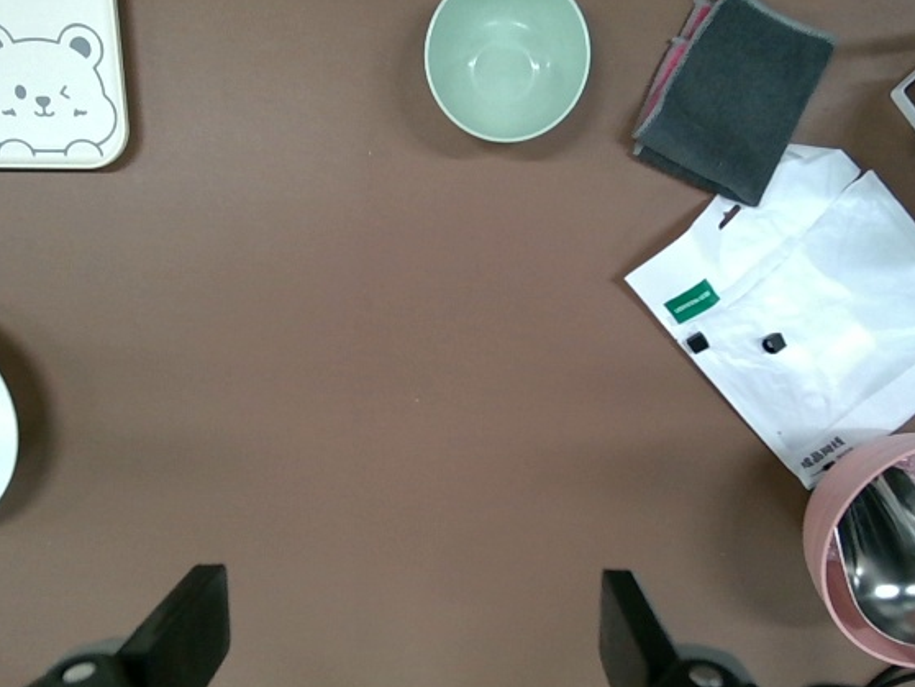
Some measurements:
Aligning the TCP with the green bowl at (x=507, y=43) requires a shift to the right.
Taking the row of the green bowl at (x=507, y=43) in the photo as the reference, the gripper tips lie below it.
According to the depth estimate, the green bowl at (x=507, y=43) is 0.491 m from the camera.
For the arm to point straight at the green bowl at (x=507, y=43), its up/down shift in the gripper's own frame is 0.261 m up.
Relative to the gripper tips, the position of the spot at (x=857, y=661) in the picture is lower.
